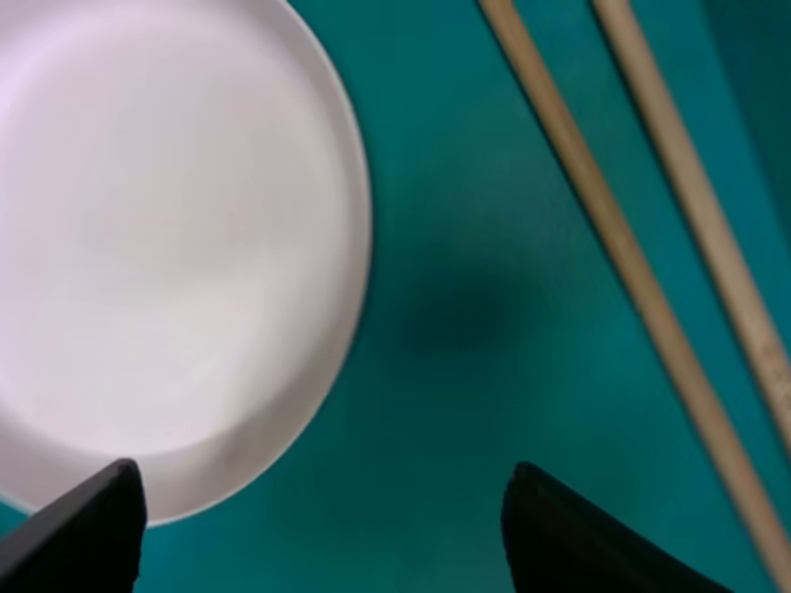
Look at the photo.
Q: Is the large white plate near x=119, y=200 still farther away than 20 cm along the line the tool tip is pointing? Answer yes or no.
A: No
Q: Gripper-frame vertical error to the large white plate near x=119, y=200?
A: Up by 2.4 cm
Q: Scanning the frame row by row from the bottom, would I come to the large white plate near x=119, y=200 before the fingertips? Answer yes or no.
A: No
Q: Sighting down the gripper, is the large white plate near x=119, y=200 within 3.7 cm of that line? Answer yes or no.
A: No
